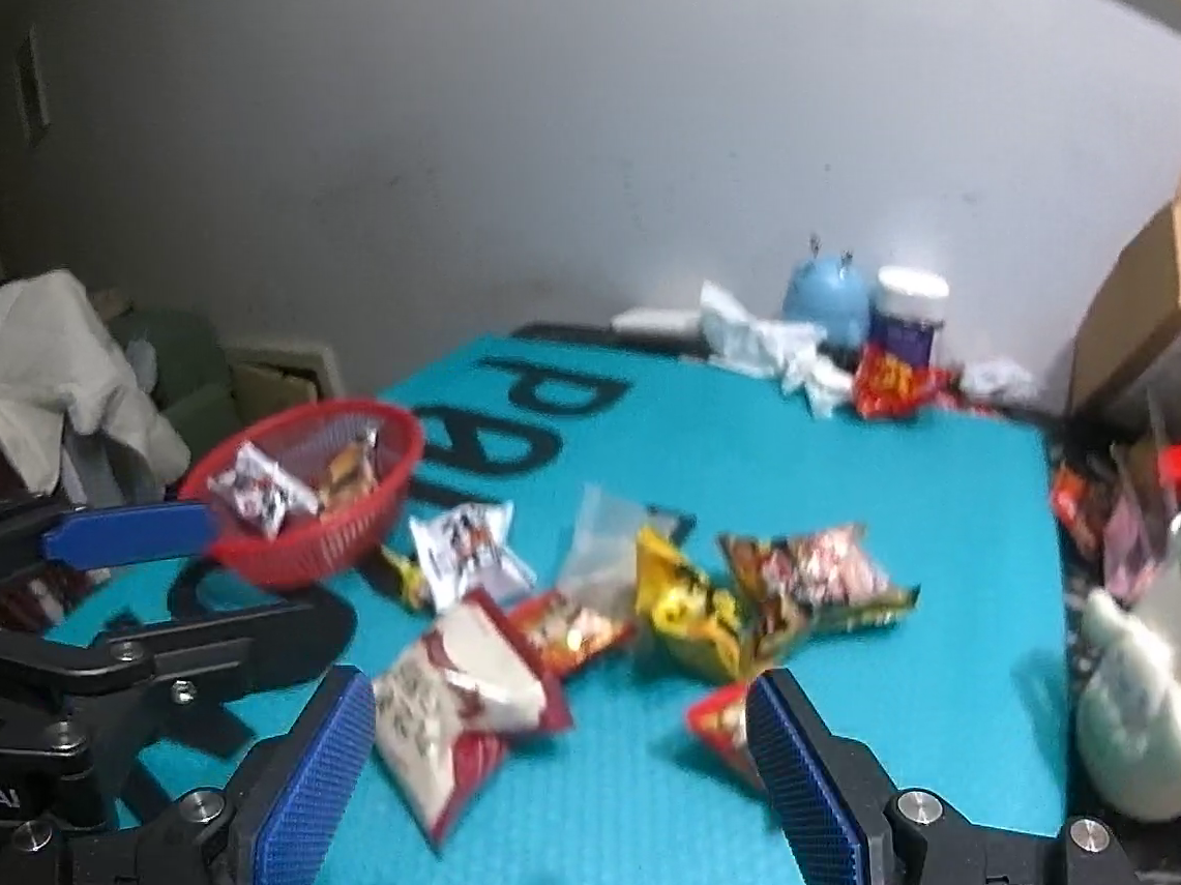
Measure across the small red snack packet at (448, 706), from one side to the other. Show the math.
Real span ≈ 6.4 cm
Opposite edges: (401, 654), (500, 763)
Span in the image = √((500 − 401)² + (763 − 654)²) = 147 px
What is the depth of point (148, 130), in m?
0.972
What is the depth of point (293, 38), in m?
0.690
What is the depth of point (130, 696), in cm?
8.8
